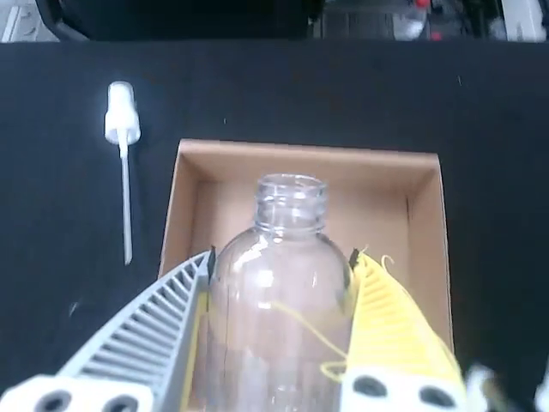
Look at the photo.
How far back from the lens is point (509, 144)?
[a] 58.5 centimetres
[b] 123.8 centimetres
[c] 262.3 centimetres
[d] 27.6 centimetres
d
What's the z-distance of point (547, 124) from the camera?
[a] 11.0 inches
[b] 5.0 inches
a
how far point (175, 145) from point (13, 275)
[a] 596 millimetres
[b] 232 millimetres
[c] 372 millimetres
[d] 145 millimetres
d
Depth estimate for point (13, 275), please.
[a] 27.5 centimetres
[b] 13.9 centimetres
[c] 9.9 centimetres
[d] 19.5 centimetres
a
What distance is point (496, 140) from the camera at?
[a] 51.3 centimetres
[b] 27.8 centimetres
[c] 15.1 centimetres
b
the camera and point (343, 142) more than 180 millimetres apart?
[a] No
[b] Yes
b
